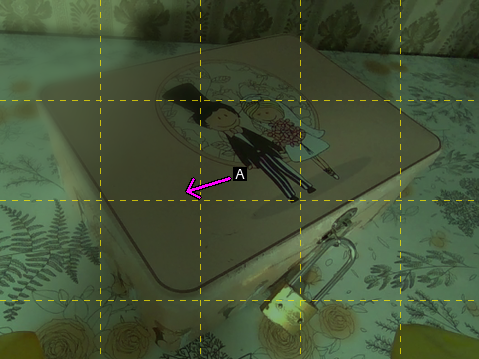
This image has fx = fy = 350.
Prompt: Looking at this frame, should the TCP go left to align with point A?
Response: Yep

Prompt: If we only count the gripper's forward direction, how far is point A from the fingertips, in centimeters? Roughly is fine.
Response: 11

